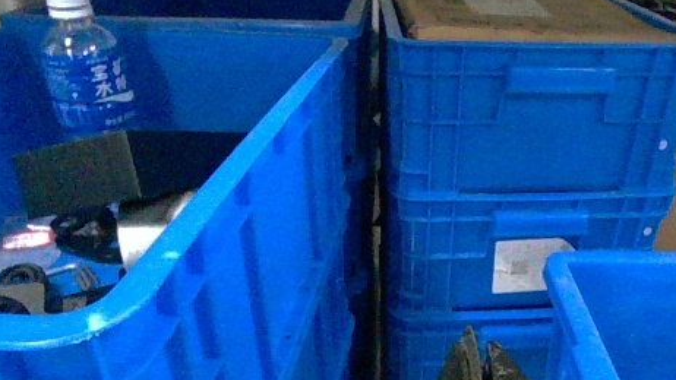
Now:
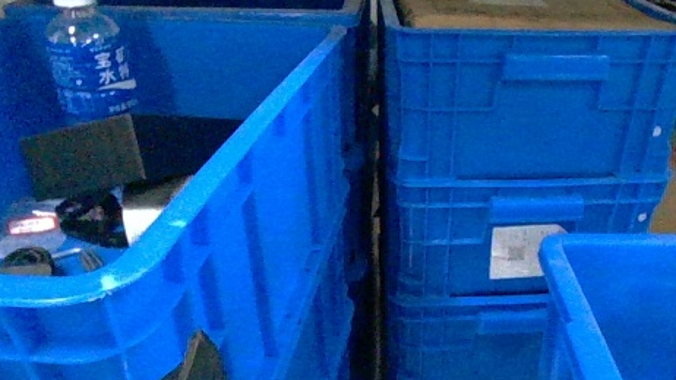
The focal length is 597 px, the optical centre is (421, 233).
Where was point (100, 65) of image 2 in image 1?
[96, 77]
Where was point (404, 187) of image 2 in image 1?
[406, 201]
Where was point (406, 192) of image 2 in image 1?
[407, 206]
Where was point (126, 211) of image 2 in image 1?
[121, 229]
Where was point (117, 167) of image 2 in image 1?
[113, 184]
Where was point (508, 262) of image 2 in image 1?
[511, 276]
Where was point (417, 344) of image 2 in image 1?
[419, 359]
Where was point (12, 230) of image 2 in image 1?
[6, 245]
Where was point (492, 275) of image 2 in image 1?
[495, 289]
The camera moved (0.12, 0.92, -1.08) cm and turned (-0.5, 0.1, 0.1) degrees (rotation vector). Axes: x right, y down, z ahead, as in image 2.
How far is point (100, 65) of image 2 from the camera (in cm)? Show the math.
Same point in image 1: (96, 77)
Lens distortion: small
Corrected for the turn = (96, 77) rotated by (0.5, -0.1, -0.1) degrees = (94, 72)
Parallax in y = 72 − 65 = 7 px, too small to triangulate
Estimated depth ≈ 51.3 cm
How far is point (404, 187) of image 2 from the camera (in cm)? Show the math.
Same point in image 1: (406, 201)
Lens distortion: small
Corrected for the turn = (406, 201) rotated by (0.5, -0.1, -0.1) degrees = (405, 196)
Parallax in y = 196 − 187 = 9 px, too small to triangulate
Estimated depth ≈ 62.4 cm
